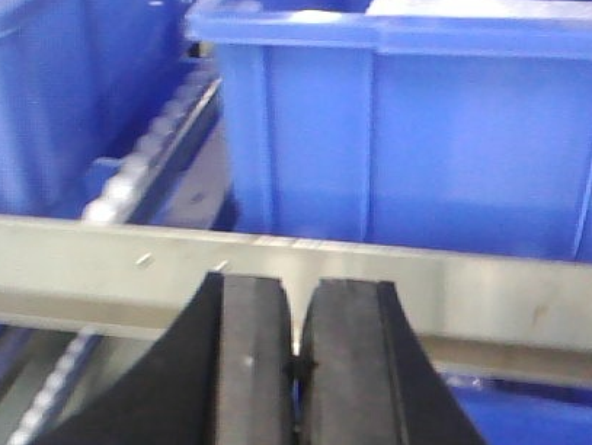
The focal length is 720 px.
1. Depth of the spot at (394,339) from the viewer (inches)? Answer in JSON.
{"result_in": 4.1}
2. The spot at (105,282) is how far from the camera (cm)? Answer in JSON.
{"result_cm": 54.2}
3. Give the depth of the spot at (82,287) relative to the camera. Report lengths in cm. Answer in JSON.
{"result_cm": 54.5}
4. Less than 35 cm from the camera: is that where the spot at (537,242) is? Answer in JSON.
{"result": false}
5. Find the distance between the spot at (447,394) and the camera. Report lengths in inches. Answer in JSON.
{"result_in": 3.7}
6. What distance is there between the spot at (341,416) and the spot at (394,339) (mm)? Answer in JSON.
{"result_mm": 20}
